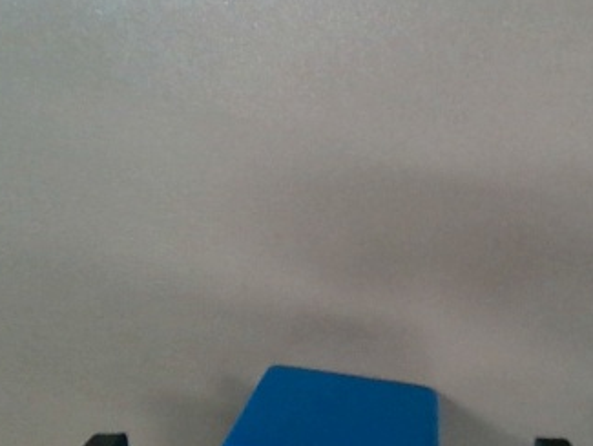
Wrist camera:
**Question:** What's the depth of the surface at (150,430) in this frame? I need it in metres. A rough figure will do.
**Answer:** 0.21

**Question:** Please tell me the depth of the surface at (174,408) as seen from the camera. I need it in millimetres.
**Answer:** 205

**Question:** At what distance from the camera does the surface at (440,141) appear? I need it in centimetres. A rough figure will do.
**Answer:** 18

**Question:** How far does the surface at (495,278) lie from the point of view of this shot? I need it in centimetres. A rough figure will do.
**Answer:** 18

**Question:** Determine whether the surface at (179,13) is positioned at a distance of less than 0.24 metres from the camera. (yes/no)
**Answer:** yes

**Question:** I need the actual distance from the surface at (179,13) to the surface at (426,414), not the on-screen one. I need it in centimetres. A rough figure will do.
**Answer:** 12

